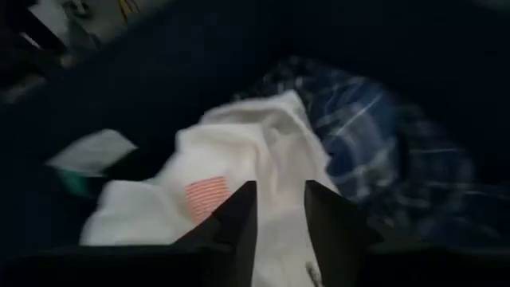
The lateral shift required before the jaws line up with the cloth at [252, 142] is 14 mm left.
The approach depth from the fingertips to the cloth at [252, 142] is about 51 mm.
